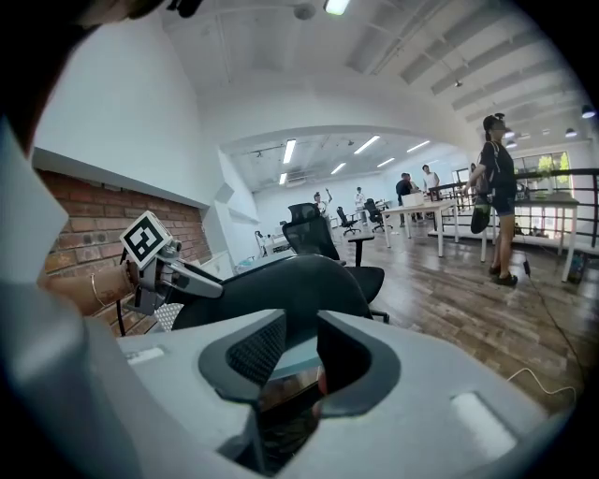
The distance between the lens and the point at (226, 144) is 137.1 centimeters.
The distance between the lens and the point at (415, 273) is 154.0 centimeters.
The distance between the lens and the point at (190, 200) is 94.7 centimeters.
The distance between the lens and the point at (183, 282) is 17.3 centimeters.
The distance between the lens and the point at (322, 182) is 512.2 centimeters.
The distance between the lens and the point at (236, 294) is 23.2 centimeters.
